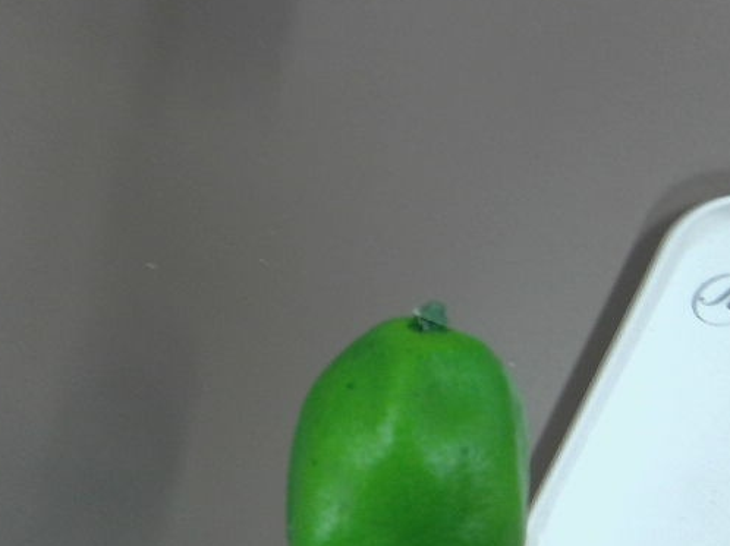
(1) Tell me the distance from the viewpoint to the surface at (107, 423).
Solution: From the viewpoint of this photo, the surface at (107, 423) is 0.341 meters away.
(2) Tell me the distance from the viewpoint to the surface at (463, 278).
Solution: From the viewpoint of this photo, the surface at (463, 278) is 0.319 meters away.
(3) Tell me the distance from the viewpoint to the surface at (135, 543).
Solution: From the viewpoint of this photo, the surface at (135, 543) is 0.359 meters away.
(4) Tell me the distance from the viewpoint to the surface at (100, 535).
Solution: From the viewpoint of this photo, the surface at (100, 535) is 0.358 meters away.
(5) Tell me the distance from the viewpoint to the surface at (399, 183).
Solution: From the viewpoint of this photo, the surface at (399, 183) is 0.307 meters away.
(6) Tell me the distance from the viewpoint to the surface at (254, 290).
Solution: From the viewpoint of this photo, the surface at (254, 290) is 0.322 meters away.
